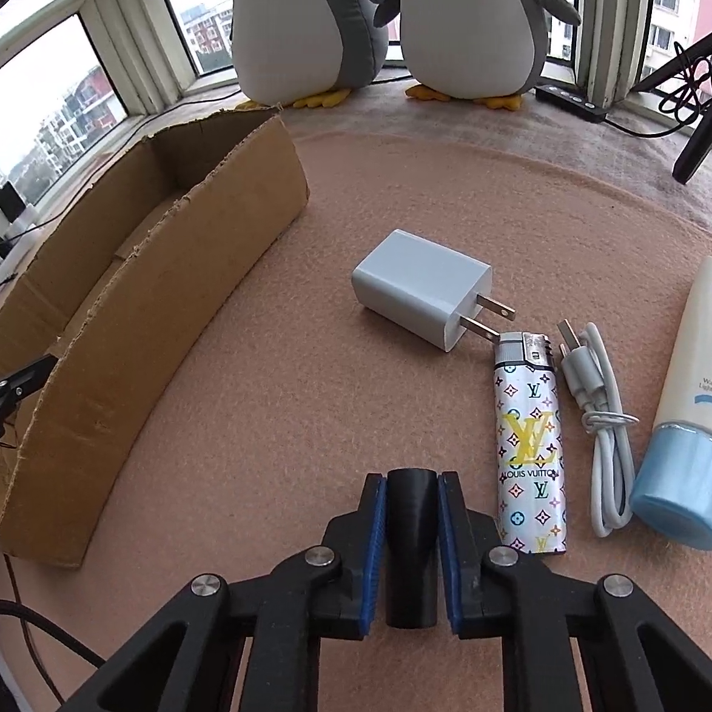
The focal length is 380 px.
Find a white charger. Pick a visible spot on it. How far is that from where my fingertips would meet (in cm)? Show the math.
Where the fingertips would meet: pixel (413, 490), depth ~ 12.9 cm
White charger: pixel (433, 290), depth ~ 13.5 cm
Ahead = object depth - fingertip depth = 13.5 - 12.9 = 0.6 cm
Right of the fingertips ~ 0.8 cm
Down from the fingertips ~ -7.2 cm
Distance = sqrt(ahead**2 + right**2 + down**2) = sqrt(0.6**2 + 0.8**2 + (-7.2)**2) = 7.3 cm
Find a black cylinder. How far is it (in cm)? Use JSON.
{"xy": [413, 487], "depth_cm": 11.2}
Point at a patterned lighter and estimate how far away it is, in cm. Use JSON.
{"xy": [531, 521], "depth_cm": 10.9}
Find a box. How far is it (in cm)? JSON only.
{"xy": [120, 290], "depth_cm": 10.9}
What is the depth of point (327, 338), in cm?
15.9
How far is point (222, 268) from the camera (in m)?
0.159
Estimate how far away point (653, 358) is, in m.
0.138
